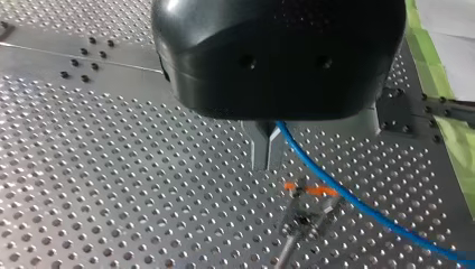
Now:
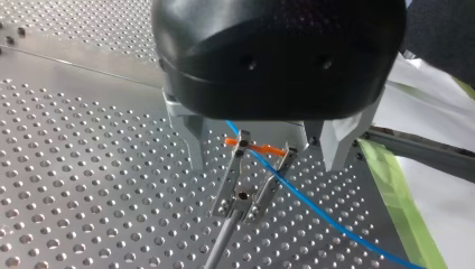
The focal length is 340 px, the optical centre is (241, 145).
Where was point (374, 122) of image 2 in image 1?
[456, 97]
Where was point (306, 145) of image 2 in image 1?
[377, 130]
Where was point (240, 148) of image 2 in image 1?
[296, 192]
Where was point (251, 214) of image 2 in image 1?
[311, 234]
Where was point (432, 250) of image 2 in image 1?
out of view
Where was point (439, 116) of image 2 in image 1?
out of view
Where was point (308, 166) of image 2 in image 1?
[379, 154]
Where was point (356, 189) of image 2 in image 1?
[430, 176]
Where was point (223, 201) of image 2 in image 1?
[286, 225]
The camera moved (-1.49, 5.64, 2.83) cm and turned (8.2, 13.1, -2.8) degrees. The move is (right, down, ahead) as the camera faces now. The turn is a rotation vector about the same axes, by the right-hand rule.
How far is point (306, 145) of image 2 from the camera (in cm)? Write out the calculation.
Match in image 1: (377, 130)
Lens distortion: small
Corrected for the turn = (377, 130) rotated by (-8.2, -13.1, 2.8) degrees = (293, 183)
Parallax in y = 183 - 145 = 38 px
Pixels from centre = 183 - 145 = 38 px
Depth = (focal length * move down - pixels from centre * move ahead) / parallax = (340 * 5.64 - 38 * 2.83) / 38 = (1917.6 - 107.54) / 38 = 1810.06 / 38 = 47.6 cm
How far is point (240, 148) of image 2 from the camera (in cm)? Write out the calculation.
Match in image 1: (296, 192)
Lens distortion: small
Corrected for the turn = (296, 192) rotated by (-8.2, -13.1, 2.8) degrees = (215, 243)
Parallax in y = 243 - 148 = 95 px
Pixels from centre = 243 - 145 = 98 px
Depth = (focal length * move down - pixels from centre * move ahead) / parallax = (340 * 5.64 - 98 * 2.83) / 95 = (1917.6 - 277.34) / 95 = 1640.26 / 95 = 17.3 cm
